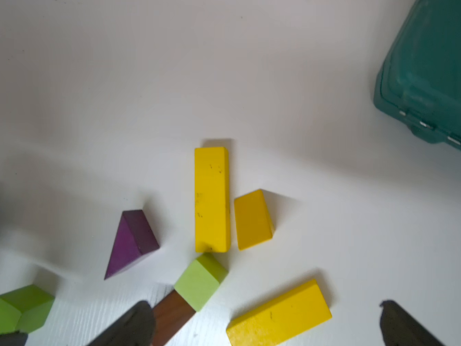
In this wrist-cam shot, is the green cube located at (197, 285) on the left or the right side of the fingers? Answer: Left
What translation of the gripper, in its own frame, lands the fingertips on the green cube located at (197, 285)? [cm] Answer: Left by 5.7 centimeters, then down by 6.9 centimeters, then forward by 7.5 centimeters
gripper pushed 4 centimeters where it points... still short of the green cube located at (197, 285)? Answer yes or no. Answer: Yes
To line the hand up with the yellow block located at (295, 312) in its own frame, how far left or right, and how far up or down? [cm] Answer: Right by 2.7 centimeters, then down by 9.5 centimeters
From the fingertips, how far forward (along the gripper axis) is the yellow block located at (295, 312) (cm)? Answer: 7.2 centimeters
